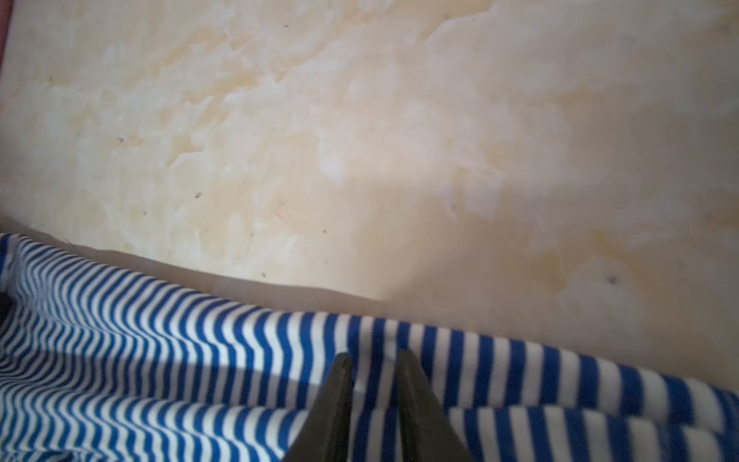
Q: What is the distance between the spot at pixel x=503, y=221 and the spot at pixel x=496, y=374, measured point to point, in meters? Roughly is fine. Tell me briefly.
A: Between the spot at pixel x=503, y=221 and the spot at pixel x=496, y=374, the distance is 0.05 m.
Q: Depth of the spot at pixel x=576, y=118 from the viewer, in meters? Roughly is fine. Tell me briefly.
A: Relative to the camera, the spot at pixel x=576, y=118 sits at a depth of 0.09 m.
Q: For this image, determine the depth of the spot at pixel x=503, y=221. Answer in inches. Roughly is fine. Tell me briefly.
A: In this image, the depth of the spot at pixel x=503, y=221 is roughly 4 in.
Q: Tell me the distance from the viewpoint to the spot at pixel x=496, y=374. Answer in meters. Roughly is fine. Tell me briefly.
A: The range from the camera to the spot at pixel x=496, y=374 is 0.09 m.
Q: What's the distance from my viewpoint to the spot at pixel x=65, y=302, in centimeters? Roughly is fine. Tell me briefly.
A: In this image, the depth of the spot at pixel x=65, y=302 is roughly 15 cm.
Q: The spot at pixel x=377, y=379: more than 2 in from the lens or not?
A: yes
